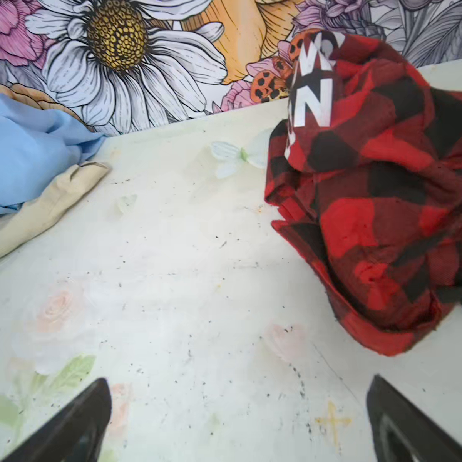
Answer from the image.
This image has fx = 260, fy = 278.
Based on the wrist camera, what up or down move of the end effector aligns it with the cloth at pixel <395, 167>? No need to be exact. Up by 0.05 metres.
Estimate how far the cloth at pixel <395, 167> sits to the left or right of the gripper tips. No need to be exact. Right by 0.11 metres.
Tell me how much farther the gripper must advance to line up with the cloth at pixel <395, 167>. No need to be exact. 0.12 metres.
